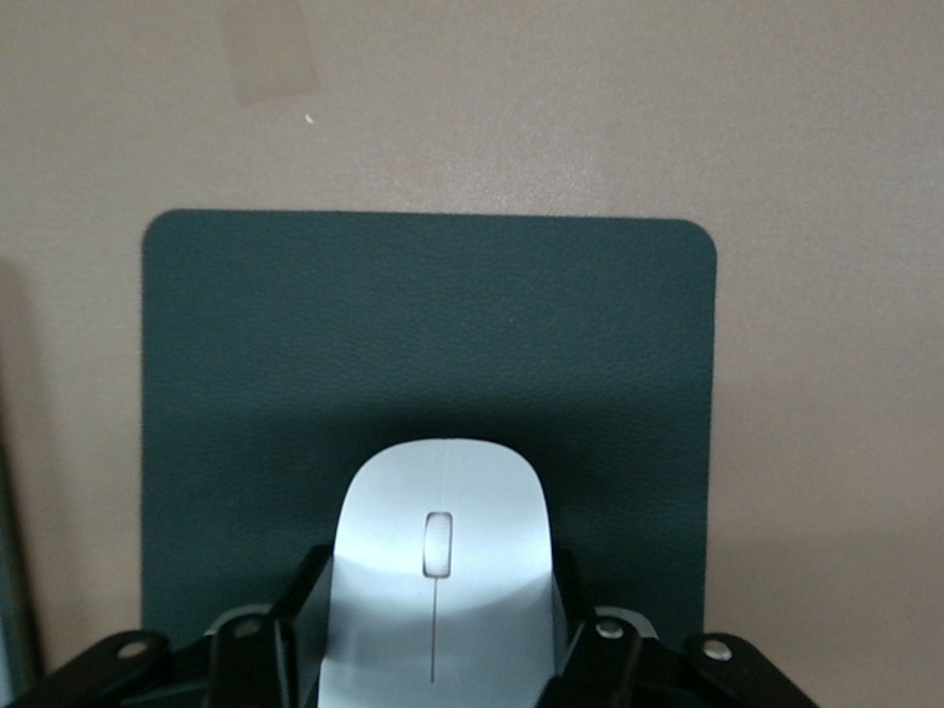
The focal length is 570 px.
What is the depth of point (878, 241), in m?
0.164
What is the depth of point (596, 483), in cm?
16.3
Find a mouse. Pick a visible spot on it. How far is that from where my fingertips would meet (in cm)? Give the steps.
Where the fingertips would meet: at (440, 576), depth ≈ 16.4 cm
Mouse: at (440, 615), depth ≈ 13.5 cm
Ahead = object depth - fingertip depth = 13.5 - 16.4 = -2.9 cm
Right of the fingertips ≈ 0.2 cm
Down from the fingertips ≈ -0.2 cm
Total distance = sqrt(ahead^2 + right^2 + down^2) = sqrt((-2.9)^2 + 0.2^2 + (-0.2)^2) = 2.9 cm
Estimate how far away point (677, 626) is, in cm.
16.5
